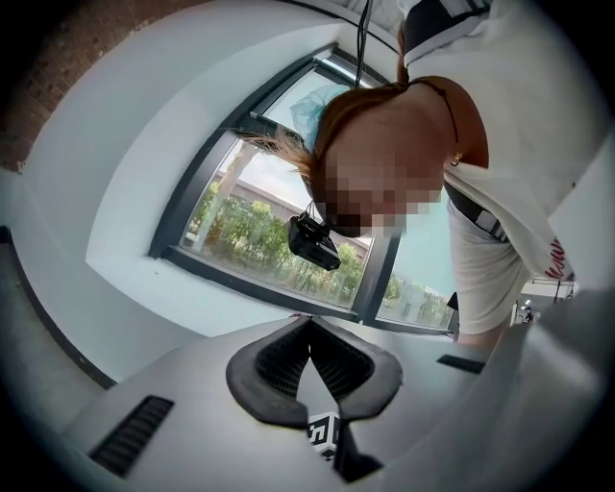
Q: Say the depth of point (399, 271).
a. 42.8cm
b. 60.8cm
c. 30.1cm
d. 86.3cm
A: d
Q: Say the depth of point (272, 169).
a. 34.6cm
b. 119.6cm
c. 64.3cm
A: c
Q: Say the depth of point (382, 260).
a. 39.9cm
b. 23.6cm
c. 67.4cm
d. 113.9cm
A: c
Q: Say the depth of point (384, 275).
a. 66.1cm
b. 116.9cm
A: a
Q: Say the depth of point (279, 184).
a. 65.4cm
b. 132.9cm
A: a
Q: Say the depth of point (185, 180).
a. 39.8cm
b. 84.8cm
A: a
